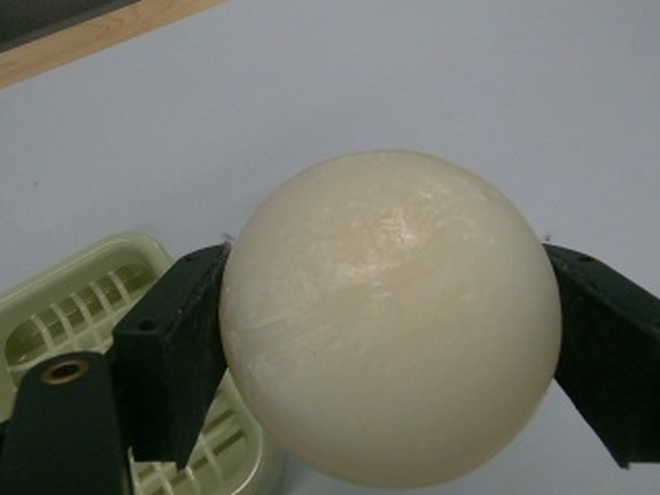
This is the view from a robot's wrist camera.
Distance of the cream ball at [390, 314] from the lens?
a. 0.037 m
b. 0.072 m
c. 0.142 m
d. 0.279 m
b
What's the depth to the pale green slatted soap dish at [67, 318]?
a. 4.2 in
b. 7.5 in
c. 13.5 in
b
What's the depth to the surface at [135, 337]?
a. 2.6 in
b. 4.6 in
a
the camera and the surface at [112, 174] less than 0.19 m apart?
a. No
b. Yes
a
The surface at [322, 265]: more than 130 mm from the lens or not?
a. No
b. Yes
a
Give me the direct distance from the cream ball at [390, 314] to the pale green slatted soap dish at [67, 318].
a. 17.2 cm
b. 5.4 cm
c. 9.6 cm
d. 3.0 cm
a
